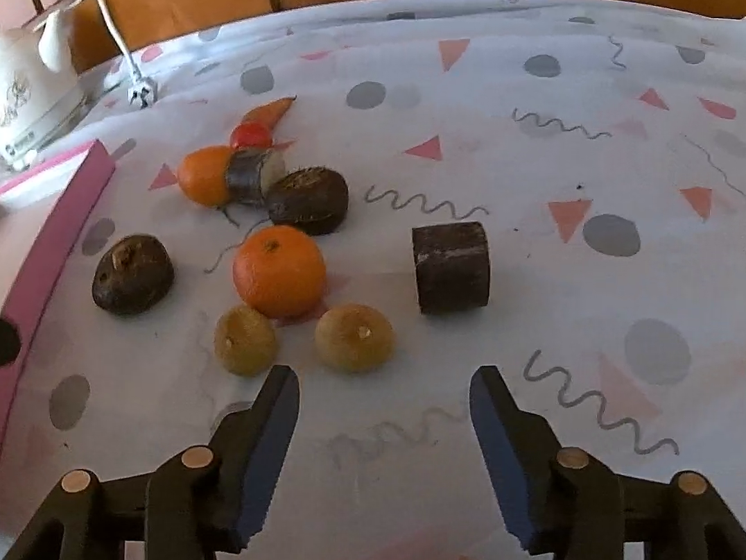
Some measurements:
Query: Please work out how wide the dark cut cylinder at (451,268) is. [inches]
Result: Probably around 1.1 inches.
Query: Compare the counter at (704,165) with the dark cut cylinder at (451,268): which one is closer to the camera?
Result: It's the dark cut cylinder.
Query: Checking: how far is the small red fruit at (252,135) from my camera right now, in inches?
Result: 10.1 inches.
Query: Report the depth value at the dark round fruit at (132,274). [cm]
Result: Maybe 18.4 centimeters.
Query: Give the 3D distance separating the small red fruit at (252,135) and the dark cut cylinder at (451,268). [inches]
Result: Somewhere around 6.8 inches.
